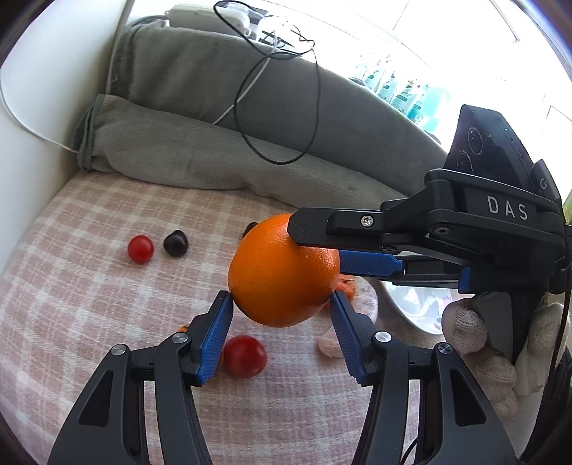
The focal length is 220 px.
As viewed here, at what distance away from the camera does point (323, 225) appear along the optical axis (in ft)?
0.319

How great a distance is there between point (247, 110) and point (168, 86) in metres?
0.119

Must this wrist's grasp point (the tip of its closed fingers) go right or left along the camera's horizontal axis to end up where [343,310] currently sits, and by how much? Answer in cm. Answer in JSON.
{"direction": "right", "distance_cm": 2.9}

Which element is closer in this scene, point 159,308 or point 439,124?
point 159,308

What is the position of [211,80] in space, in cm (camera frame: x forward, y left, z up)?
(22.3, 9.2, 20.6)

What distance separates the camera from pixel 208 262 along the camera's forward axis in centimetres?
20.0

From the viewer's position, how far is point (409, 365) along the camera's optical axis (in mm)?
61

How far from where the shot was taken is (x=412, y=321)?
20.0 centimetres

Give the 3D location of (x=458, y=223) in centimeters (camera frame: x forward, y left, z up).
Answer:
(5.1, -5.3, 0.5)

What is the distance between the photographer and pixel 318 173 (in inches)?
11.28

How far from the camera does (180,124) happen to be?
236 millimetres

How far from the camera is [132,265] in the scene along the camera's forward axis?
0.162 metres

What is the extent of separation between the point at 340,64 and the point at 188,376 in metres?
0.818

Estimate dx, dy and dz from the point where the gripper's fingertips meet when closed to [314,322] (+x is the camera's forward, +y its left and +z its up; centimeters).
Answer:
(6.9, -3.1, -4.6)

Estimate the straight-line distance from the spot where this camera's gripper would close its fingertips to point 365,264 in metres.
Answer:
0.064

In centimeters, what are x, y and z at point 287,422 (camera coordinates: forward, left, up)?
(12.1, -0.4, -13.7)

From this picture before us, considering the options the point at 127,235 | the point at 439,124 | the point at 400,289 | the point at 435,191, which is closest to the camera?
the point at 435,191

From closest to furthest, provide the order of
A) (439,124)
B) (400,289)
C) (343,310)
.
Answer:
(343,310) < (400,289) < (439,124)

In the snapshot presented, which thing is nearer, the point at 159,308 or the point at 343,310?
the point at 343,310

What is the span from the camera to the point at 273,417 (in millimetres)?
121

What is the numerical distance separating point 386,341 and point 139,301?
0.171m

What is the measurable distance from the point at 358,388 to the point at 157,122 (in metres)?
0.372

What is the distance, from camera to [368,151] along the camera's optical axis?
12.14 inches

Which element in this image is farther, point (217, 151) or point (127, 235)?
point (217, 151)

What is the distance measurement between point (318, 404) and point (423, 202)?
0.166 metres

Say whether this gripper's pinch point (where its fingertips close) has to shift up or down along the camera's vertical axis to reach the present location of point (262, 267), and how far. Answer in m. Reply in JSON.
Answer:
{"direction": "up", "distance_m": 0.021}

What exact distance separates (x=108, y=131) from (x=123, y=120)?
0.025 meters
